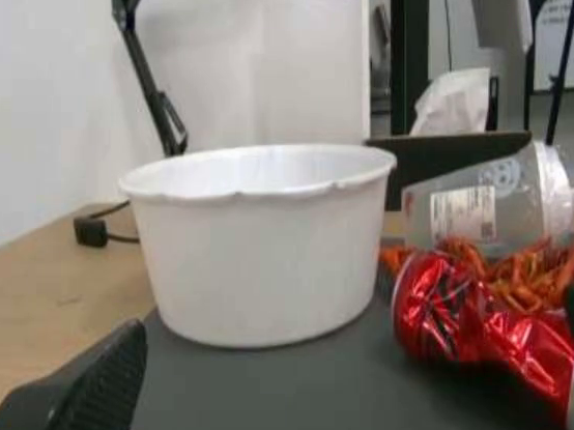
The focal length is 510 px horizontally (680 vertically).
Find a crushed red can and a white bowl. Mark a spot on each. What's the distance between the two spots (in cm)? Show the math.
Crushed red can: pixel (450, 317), depth ≈ 30.2 cm
White bowl: pixel (259, 236), depth ≈ 33.1 cm
Gap across the image ≈ 12.3 cm
Depth gap = 33.1 − 30.2 = 2.9 cm
Total distance = √(gap across the image² + depth gap²) = √(12.3² + 2.9²) = 12.6 cm
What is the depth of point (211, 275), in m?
0.34
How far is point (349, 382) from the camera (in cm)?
31.7
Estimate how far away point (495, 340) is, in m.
0.26
